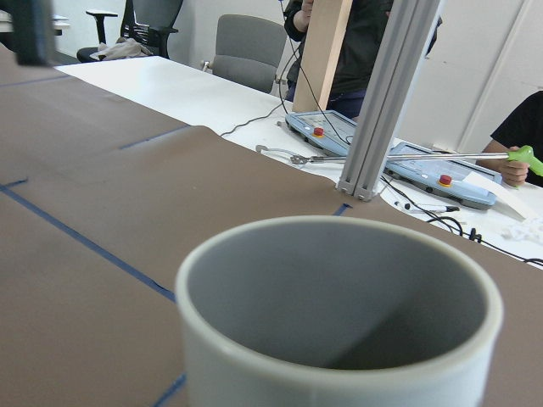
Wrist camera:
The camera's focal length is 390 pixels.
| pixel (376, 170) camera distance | 65.0 centimeters |
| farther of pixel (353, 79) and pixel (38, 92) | pixel (353, 79) |
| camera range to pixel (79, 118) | 80.6 centimeters |
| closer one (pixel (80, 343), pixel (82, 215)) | pixel (80, 343) |
